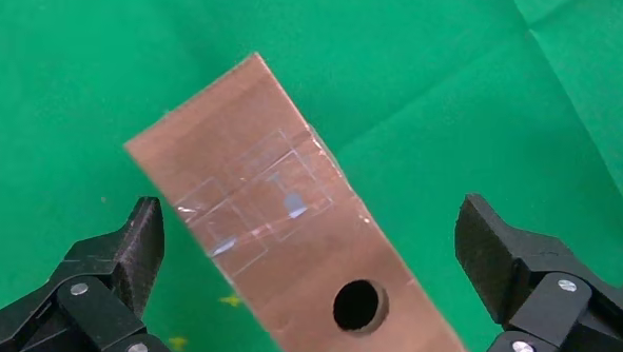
The spot at pixel column 18, row 184 is it farther from camera than the spot at pixel column 488, row 188?
=> No
The spot at pixel column 77, row 150 is it farther from camera than the spot at pixel column 607, row 94?
=> No
The spot at pixel column 530, row 60 is it farther from camera than the spot at pixel column 62, row 173?
=> Yes
How far is it from the spot at pixel column 77, row 150 over to the spot at pixel column 530, row 60?
=> That's roughly 414 mm.
